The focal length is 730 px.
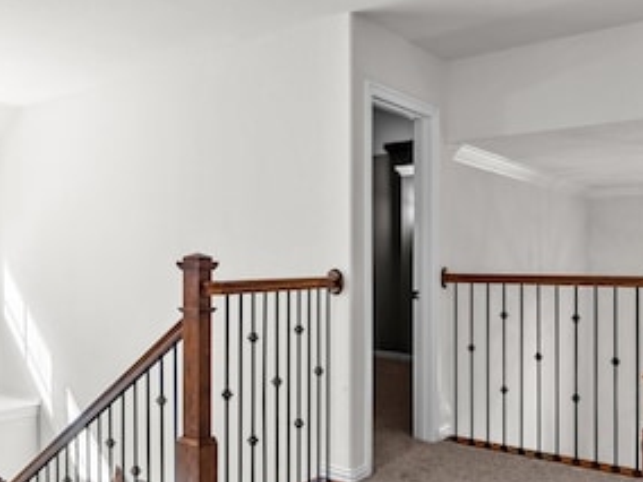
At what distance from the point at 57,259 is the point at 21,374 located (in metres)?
1.16

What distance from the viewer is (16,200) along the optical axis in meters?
5.84

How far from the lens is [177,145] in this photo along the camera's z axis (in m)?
4.65

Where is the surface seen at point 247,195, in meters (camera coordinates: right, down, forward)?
(-0.45, -0.27, 4.32)

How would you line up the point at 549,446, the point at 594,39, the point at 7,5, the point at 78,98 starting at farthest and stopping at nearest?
the point at 549,446, the point at 78,98, the point at 594,39, the point at 7,5

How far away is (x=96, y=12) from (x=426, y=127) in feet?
7.09

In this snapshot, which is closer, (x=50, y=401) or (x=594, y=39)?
(x=594, y=39)

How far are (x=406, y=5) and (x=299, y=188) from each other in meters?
1.07

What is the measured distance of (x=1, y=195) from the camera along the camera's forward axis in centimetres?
599

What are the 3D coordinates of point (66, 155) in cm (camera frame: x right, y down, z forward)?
(-197, -67, 539)

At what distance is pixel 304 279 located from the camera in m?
3.82

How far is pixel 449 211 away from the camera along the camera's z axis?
491 centimetres

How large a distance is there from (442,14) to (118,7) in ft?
5.51

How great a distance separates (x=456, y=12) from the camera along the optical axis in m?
4.00

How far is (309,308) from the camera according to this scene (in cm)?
402

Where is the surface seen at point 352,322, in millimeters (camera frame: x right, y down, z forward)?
(136, 429, 3912)

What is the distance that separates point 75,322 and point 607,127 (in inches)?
148

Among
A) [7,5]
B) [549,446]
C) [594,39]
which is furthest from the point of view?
[549,446]

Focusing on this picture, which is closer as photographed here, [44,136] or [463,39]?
[463,39]

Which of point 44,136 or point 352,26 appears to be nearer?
point 352,26

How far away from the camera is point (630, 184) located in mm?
8039

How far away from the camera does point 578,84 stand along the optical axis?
14.7 ft

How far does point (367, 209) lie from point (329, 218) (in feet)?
0.68
